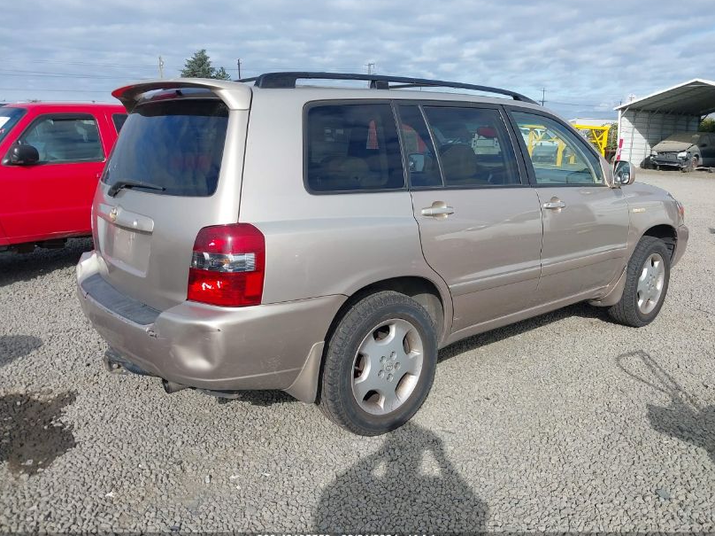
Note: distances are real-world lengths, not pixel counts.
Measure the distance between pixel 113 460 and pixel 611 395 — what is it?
2984 mm

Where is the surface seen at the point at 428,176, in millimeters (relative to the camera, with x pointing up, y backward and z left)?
(529, -3417, -414)

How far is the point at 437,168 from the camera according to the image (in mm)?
3473

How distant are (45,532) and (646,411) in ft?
10.7

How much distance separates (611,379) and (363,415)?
74.8 inches

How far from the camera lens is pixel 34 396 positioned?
3698mm

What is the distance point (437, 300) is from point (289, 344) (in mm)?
1084

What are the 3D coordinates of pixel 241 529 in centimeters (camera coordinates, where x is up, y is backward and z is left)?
(-114, -257, 51)

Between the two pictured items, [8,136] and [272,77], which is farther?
[8,136]

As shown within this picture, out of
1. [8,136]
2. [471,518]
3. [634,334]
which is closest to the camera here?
[471,518]

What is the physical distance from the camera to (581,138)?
447 centimetres

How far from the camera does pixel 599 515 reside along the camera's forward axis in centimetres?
266

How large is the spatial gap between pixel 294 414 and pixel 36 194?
14.0ft

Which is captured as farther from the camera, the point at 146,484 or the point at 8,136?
the point at 8,136

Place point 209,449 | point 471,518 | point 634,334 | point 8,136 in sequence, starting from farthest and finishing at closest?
point 8,136 > point 634,334 > point 209,449 > point 471,518

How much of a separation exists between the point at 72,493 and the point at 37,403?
42.0 inches

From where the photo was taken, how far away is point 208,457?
10.1 ft

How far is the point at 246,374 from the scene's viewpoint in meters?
2.78

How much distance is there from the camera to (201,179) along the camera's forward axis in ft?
9.13

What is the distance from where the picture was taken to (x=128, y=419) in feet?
11.3

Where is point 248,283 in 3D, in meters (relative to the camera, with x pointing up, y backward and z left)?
(-0.07, -2.64, 0.49)

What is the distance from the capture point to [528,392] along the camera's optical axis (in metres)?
3.81

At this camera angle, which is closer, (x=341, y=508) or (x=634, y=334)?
(x=341, y=508)
